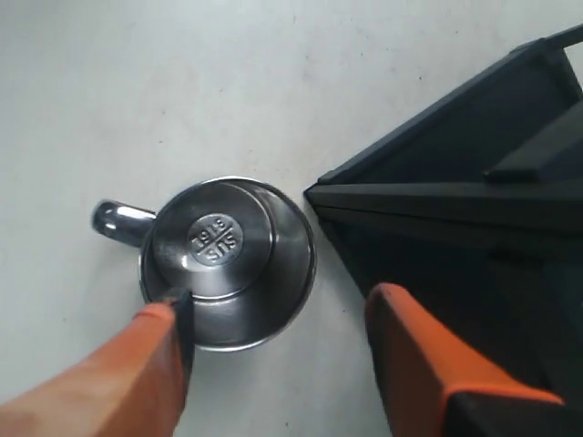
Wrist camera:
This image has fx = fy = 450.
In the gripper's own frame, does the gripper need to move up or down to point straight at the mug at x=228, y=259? You'd move down.
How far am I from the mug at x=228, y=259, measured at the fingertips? Something like 0.165 m.
